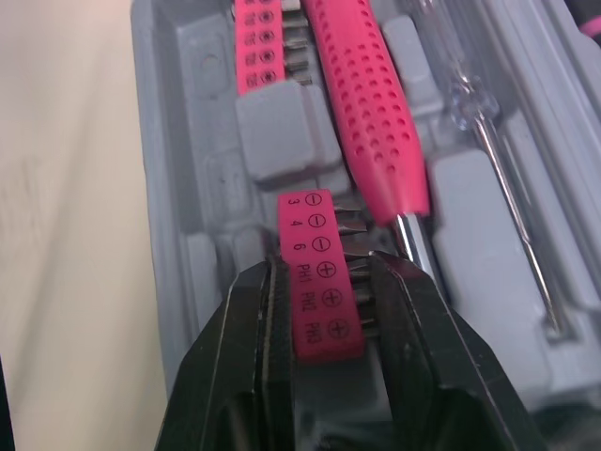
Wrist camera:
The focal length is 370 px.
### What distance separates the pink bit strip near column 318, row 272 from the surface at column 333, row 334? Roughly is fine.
16 millimetres

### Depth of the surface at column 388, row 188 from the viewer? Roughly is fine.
102 millimetres

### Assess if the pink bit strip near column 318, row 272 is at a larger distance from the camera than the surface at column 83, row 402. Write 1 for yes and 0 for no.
0

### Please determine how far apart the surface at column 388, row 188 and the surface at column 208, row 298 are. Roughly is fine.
58 millimetres

